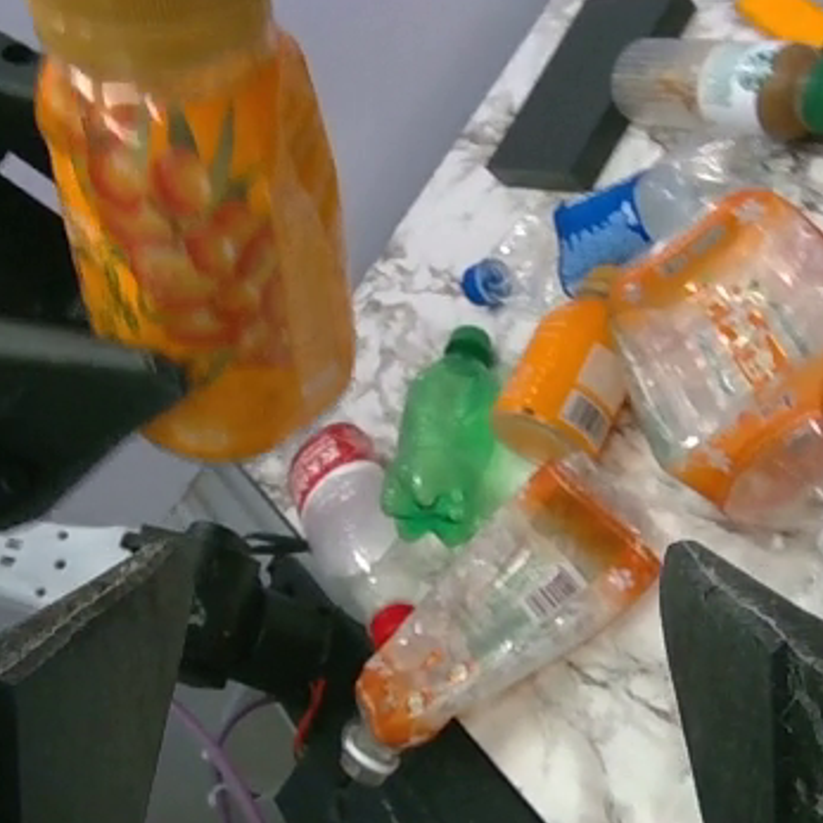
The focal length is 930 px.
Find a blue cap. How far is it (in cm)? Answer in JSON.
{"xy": [485, 281], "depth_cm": 64.8}
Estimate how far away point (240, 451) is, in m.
0.211
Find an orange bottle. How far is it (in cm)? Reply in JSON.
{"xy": [179, 107], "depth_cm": 15.4}
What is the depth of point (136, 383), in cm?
18.6
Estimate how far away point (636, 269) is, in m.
0.480
